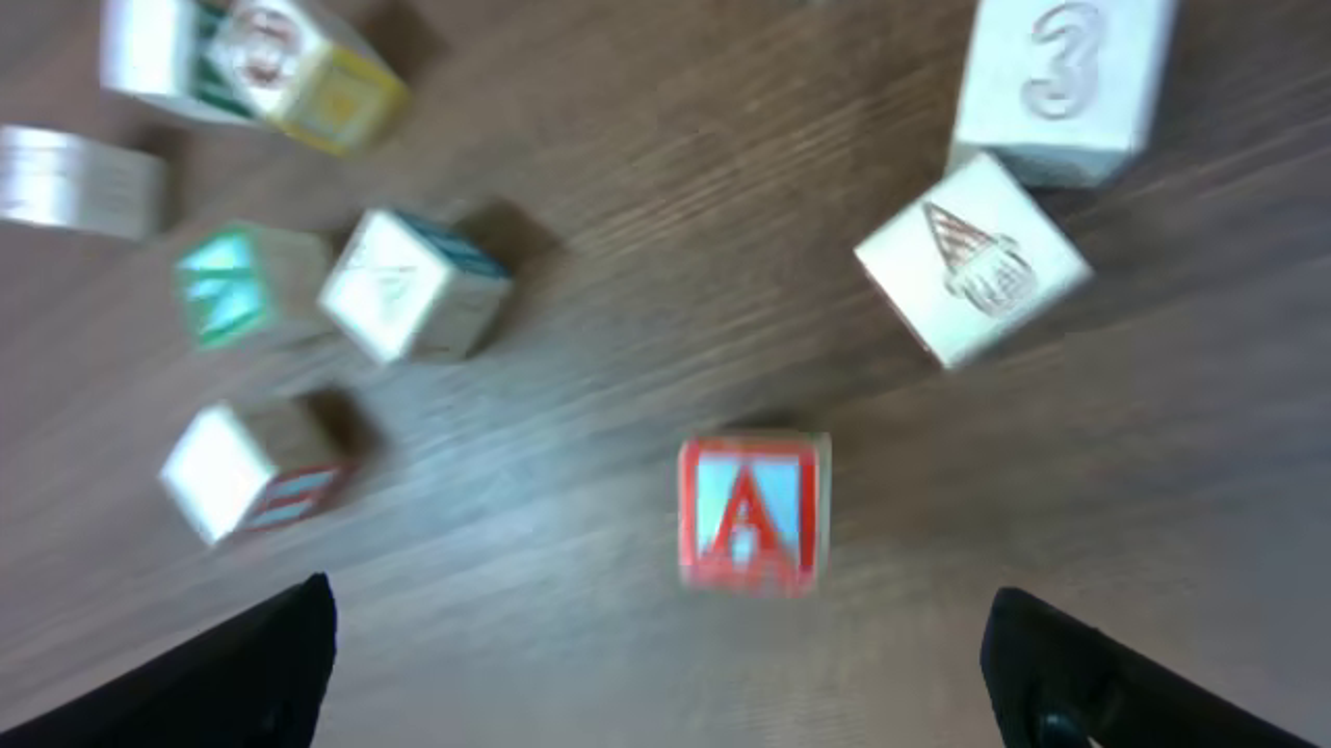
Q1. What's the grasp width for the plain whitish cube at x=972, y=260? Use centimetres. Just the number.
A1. 3.1

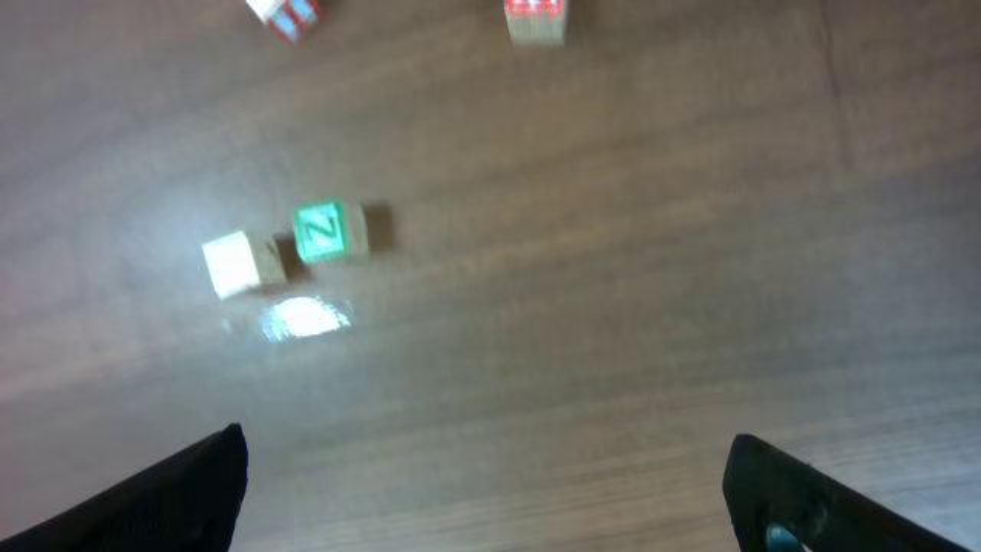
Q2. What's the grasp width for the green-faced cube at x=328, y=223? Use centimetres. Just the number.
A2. 3.9

